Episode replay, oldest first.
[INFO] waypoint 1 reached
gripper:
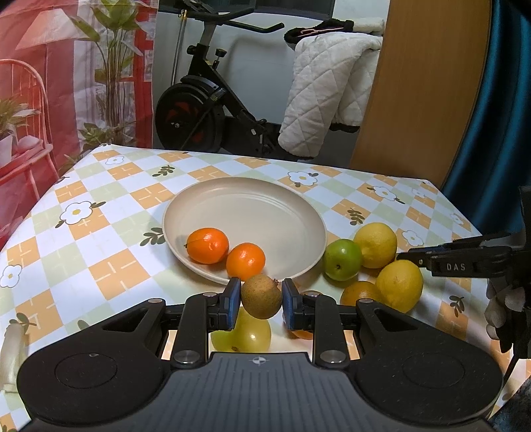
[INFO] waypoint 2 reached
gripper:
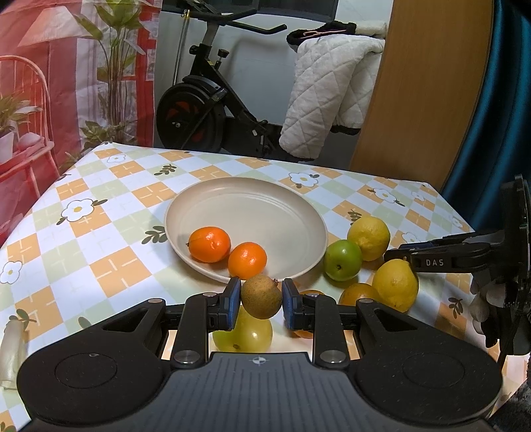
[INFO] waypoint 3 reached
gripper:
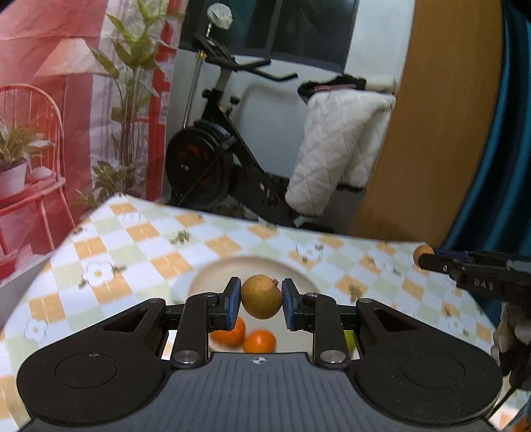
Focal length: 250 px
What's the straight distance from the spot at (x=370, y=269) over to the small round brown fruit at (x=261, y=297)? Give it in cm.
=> 42.2
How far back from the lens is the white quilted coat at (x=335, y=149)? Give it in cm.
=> 80.1
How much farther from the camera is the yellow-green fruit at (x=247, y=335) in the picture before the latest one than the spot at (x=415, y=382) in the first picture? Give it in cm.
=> 12.4
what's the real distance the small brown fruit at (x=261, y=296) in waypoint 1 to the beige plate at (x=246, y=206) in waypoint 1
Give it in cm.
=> 22.0
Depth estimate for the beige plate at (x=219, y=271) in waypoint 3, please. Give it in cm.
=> 37.1
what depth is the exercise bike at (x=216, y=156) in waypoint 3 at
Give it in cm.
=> 120.1
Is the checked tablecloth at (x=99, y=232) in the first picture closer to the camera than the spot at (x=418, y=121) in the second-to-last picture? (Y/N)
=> Y
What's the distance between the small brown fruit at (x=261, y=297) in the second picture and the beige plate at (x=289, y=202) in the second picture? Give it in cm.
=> 23.5
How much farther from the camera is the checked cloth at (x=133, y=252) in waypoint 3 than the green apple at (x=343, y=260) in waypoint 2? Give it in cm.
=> 13.3
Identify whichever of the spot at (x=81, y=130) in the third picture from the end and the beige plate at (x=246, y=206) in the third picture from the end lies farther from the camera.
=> spot at (x=81, y=130) in the third picture from the end
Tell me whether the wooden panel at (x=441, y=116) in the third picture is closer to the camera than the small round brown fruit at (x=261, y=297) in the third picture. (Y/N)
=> N
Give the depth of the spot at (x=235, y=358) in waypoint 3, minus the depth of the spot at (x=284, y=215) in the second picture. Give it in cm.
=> -28.5
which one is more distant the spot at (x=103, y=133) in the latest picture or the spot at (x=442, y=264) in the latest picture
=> spot at (x=103, y=133) in the latest picture
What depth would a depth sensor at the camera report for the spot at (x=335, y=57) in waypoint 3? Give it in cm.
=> 111.8
